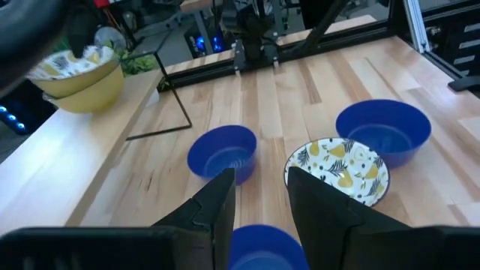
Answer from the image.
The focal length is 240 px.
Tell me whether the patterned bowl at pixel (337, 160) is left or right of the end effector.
My answer: right.
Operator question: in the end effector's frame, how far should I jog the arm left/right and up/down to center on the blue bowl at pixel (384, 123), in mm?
Move 225 millimetres right and 59 millimetres down.
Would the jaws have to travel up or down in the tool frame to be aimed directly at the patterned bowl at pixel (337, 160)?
You'd move down.
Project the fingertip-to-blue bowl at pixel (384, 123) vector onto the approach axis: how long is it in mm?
It's 289 millimetres.
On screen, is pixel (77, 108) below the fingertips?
No.
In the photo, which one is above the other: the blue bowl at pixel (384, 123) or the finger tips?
The blue bowl at pixel (384, 123) appears above the finger tips in the photo.
